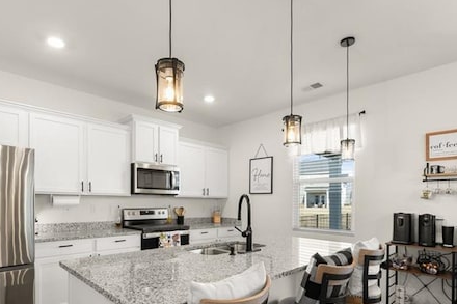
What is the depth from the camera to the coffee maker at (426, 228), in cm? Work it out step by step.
Edges: (427, 213), (426, 246)
Actual span parallel to the image plane ≈ 34.9 cm
Span in pixels = sqrt((427 - 426)^2 + (246 - 213)^2) = 33 px
Focal length ≈ 290 px
Distance = focal length * actual span / span in pixels = 290 * 34.9 / 33 = 306.7 cm
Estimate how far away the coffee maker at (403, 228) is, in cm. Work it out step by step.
Edges: (403, 212), (403, 243)
Actual span parallel to the image plane ≈ 34.4 cm
Span in pixels = 243 - 212 = 31 px
Distance = focal length * actual span / span in pixels = 290 * 34.4 / 31 = 321.8 cm
